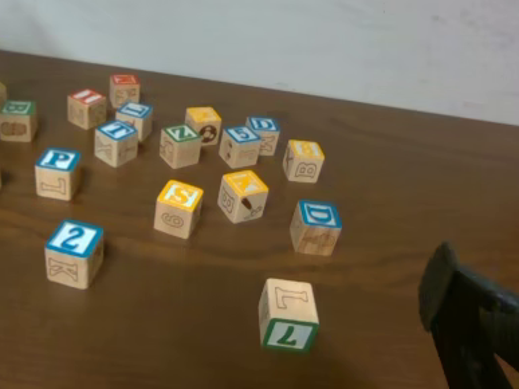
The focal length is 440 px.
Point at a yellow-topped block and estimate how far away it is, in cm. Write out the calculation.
Pixel: (179, 204)
Edges: (168, 234), (186, 182)
Size in pixels = √((186 - 168)² + (234 - 182)²) = 55 px
Real size ≈ 4.3 cm
Depth = focal length · real size / size in pixels = 440 · 4.3 / 55 = 34.4 cm
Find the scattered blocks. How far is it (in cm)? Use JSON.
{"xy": [124, 122], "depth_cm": 42.1}
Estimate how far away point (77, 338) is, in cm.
26.1
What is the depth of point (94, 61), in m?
0.617
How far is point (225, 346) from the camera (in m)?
0.270
